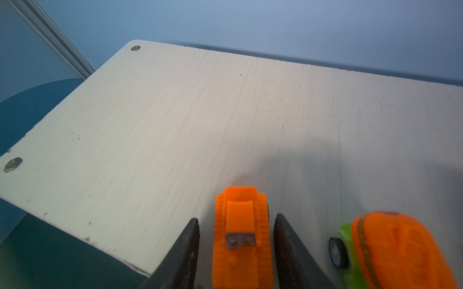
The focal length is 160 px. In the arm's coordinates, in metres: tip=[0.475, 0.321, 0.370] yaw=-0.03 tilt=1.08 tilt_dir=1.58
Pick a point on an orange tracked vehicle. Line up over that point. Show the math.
Orange tracked vehicle: at (240, 238)
Where the gripper would land: (230, 225)
Error right in the picture ≈ 0.006 m
Error up in the picture ≈ -0.007 m
Picture right, in the arm's axes = (cos(yaw), sin(yaw)) = (cos(-0.03), sin(-0.03)) = (1.000, -0.030)
Picture up, in the arm's axes = (-sin(yaw), cos(yaw)) = (0.030, 1.000)
Move = error right · picture right + error up · picture up = 0.006 · (1.000, -0.030) + (-0.007) · (0.030, 1.000) = (0.006, -0.007) m
New position = tip + move = (0.475, 0.321) + (0.006, -0.007) = (0.481, 0.314) m
Length of the move = √(0.006² + (-0.007)²) = 0.009 m
Lined up already (within 0.02 m)? 0.009 < 0.02, so yes
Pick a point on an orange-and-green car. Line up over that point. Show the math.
Orange-and-green car: at (401, 252)
Where the gripper would land: (230, 225)
Error right in the picture ≈ 0.064 m
Error up in the picture ≈ -0.012 m
Picture right, in the arm's axes = (cos(yaw), sin(yaw)) = (cos(-0.03), sin(-0.03)) = (1.000, -0.030)
Picture up, in the arm's axes = (-sin(yaw), cos(yaw)) = (0.030, 1.000)
Move = error right · picture right + error up · picture up = 0.064 · (1.000, -0.030) + (-0.012) · (0.030, 1.000) = (0.064, -0.014) m
New position = tip + move = (0.475, 0.321) + (0.064, -0.014) = (0.539, 0.307) m
Length of the move = √(0.064² + (-0.014)²) = 0.066 m
Lined up already (within 0.02 m)? 0.066 ≥ 0.02, so no
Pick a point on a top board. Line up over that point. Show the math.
Top board: at (225, 112)
Where the gripper would land: (230, 225)
Error right in the picture ≈ -0.004 m
Error up in the picture ≈ 0.084 m
Picture right, in the arm's axes = (cos(yaw), sin(yaw)) = (cos(-0.03), sin(-0.03)) = (1.000, -0.030)
Picture up, in the arm's axes = (-sin(yaw), cos(yaw)) = (0.030, 1.000)
Move = error right · picture right + error up · picture up = -0.004 · (1.000, -0.030) + 0.084 · (0.030, 1.000) = (-0.001, 0.084) m
New position = tip + move = (0.475, 0.321) + (-0.001, 0.084) = (0.474, 0.405) m
Length of the move = √((-0.001)² + 0.084²) = 0.084 m
Lined up already (within 0.02 m)? 0.084 ≥ 0.02, so no
